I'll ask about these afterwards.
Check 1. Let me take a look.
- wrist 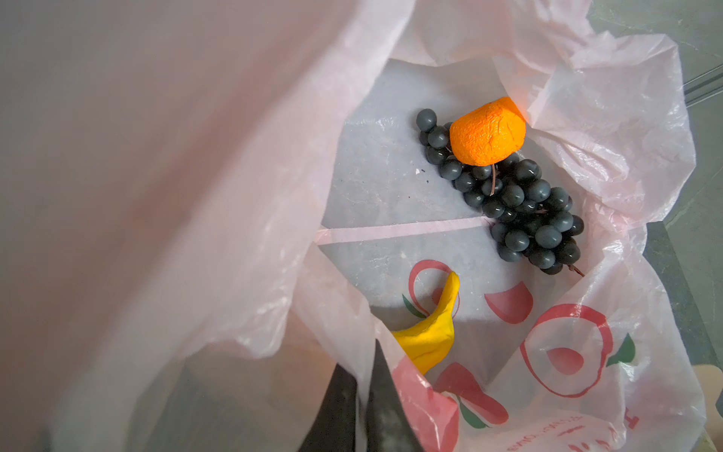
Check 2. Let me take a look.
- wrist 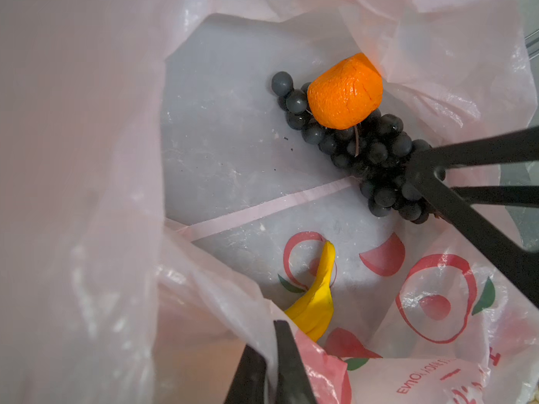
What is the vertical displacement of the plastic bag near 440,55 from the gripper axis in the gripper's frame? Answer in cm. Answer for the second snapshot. up: 9
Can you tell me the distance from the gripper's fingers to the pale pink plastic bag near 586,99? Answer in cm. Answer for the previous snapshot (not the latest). 20
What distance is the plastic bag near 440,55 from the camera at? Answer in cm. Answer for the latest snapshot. 18
